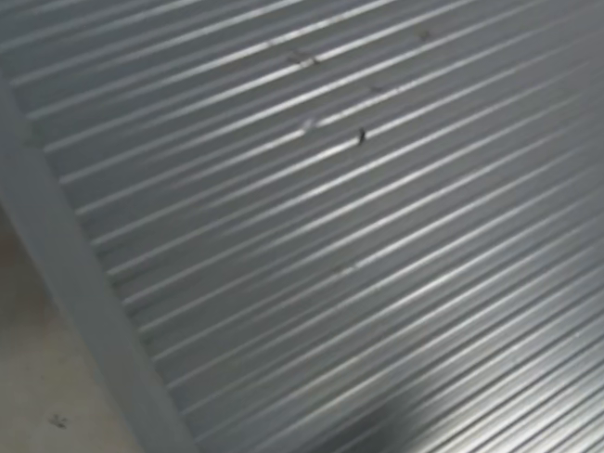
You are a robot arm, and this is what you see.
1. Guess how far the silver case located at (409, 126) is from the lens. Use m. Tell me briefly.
Estimated at 0.109 meters.
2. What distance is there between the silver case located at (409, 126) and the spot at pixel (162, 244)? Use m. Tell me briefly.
About 0.044 meters apart.
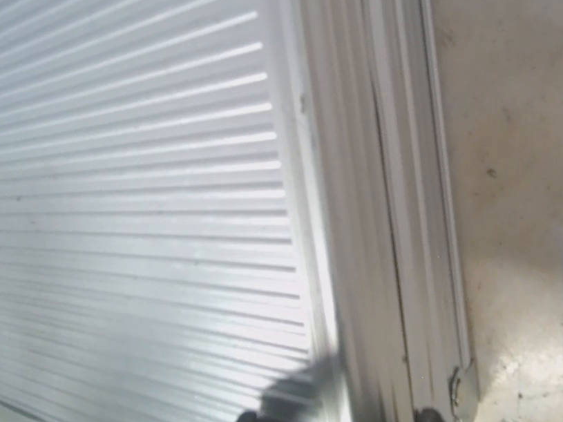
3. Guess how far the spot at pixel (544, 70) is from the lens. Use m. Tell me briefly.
Estimated at 0.099 meters.
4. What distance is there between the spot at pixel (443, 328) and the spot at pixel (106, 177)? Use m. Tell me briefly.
About 0.083 meters apart.
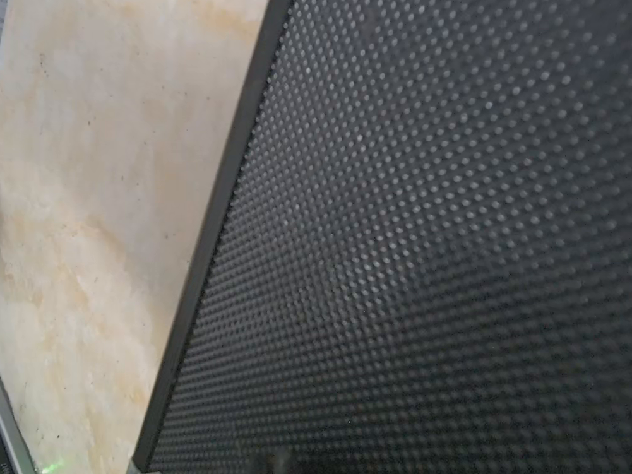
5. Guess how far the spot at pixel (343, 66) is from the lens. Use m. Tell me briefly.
Estimated at 0.084 meters.
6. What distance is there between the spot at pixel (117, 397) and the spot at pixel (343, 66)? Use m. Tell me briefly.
About 0.237 meters apart.
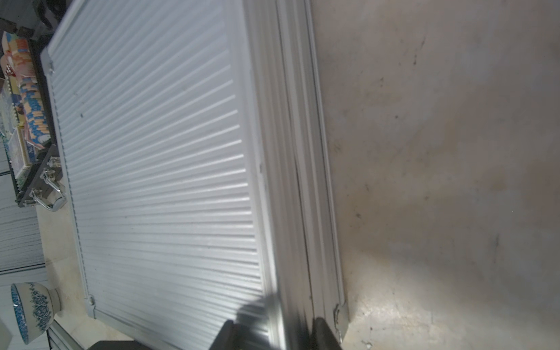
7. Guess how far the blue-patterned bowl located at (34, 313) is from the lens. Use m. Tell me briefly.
Estimated at 0.420 meters.
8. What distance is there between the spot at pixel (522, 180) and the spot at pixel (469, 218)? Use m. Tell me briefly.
About 0.021 meters apart.
